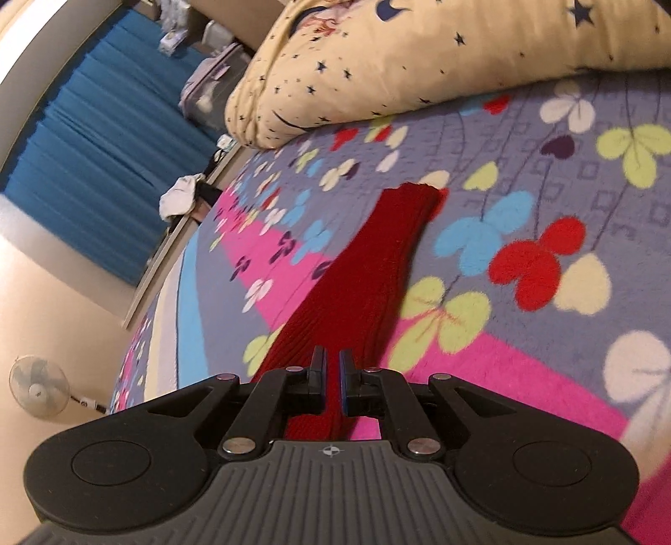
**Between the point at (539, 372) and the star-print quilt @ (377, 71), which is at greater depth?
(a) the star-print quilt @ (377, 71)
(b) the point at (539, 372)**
a

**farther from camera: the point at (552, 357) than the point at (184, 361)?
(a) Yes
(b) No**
b

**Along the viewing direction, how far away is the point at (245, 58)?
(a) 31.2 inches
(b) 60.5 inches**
b

